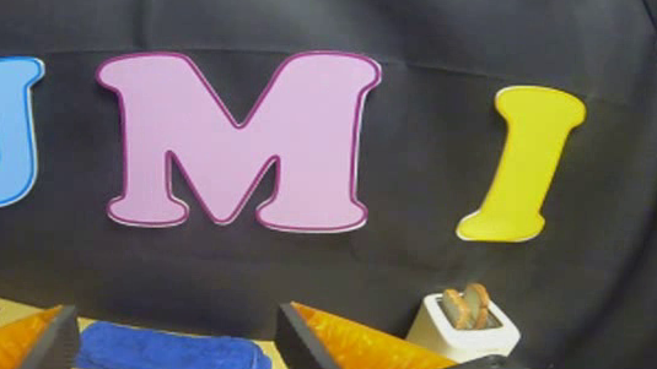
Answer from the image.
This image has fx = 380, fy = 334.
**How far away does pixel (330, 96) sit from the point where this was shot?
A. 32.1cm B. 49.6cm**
B

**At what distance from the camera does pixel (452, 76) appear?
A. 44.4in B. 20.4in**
B

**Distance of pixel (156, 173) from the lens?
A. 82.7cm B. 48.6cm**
B

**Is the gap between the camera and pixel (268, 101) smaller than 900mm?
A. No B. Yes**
B

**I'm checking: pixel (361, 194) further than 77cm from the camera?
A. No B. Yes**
A

